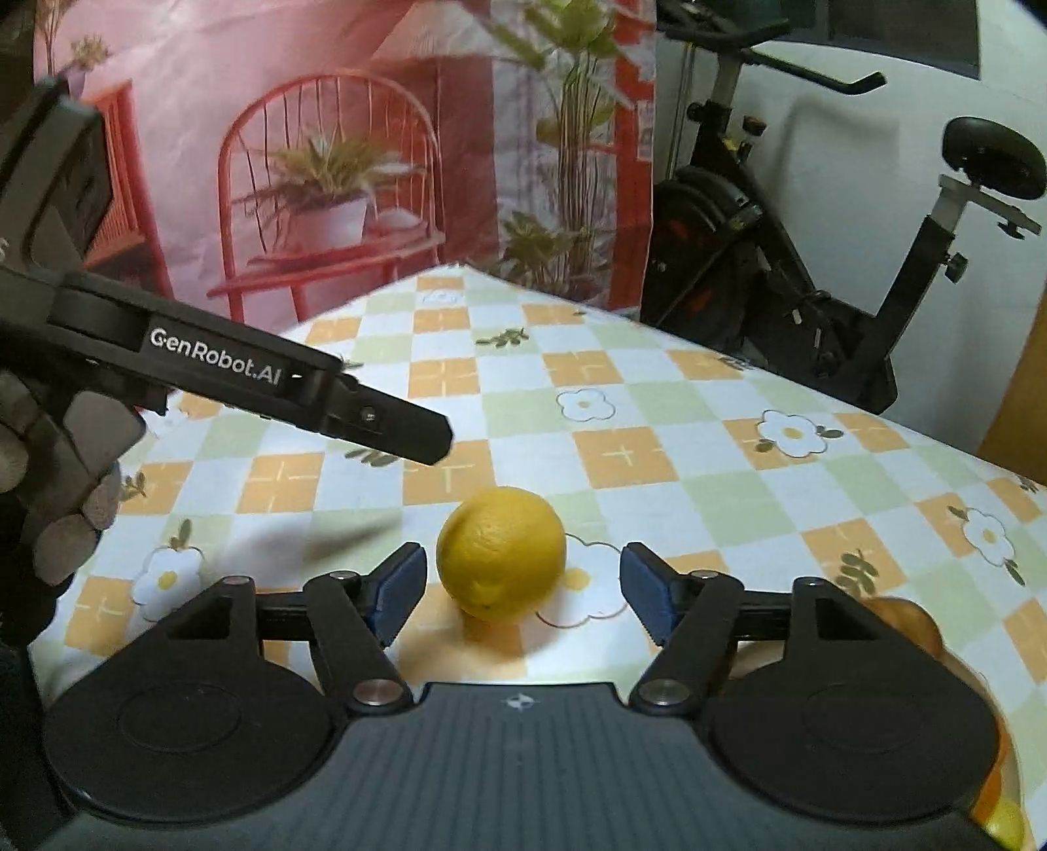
**Question:** What gripper opening do I need for the big yellow lemon at pixel (499,544) in cm? A rough figure will do.
**Answer:** approx. 5 centimeters

